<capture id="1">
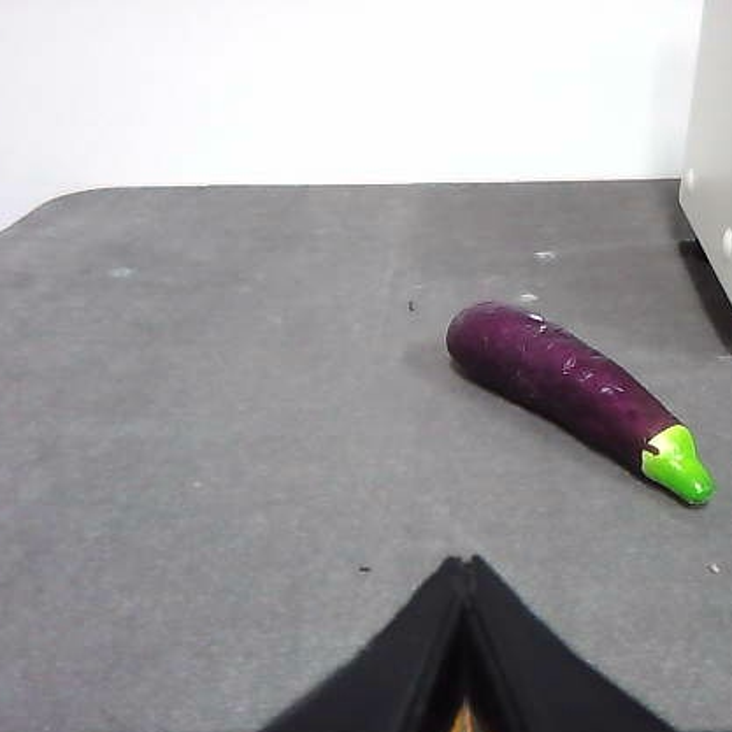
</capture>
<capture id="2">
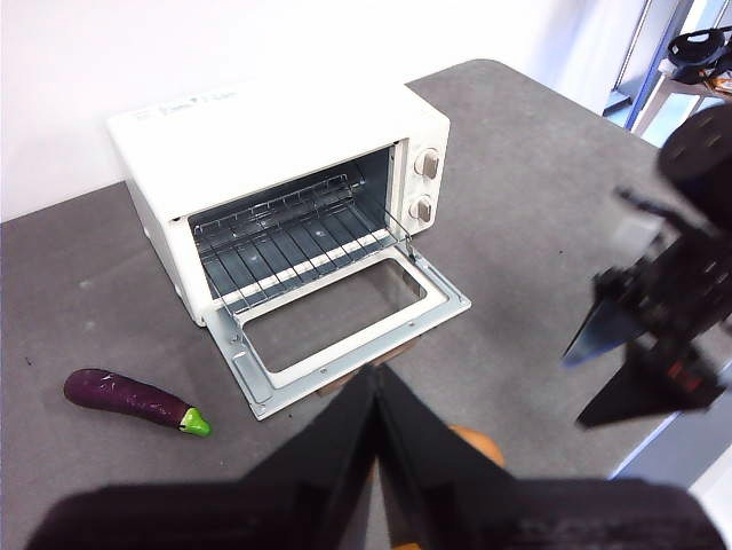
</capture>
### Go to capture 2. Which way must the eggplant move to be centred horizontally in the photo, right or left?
right

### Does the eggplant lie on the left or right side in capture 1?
right

